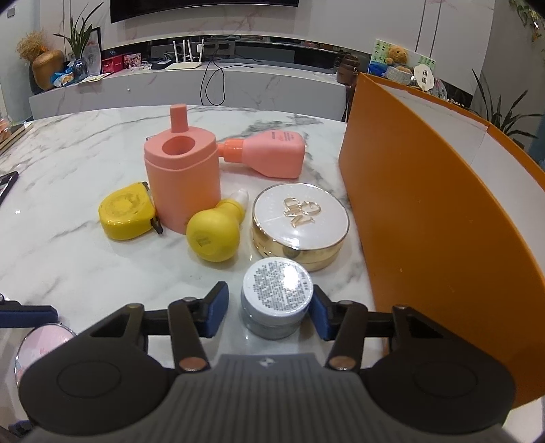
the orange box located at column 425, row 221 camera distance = 0.11m
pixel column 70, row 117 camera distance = 0.41m
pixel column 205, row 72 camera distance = 1.12m
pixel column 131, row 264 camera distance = 0.17m
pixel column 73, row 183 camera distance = 0.24m
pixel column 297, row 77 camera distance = 1.08m
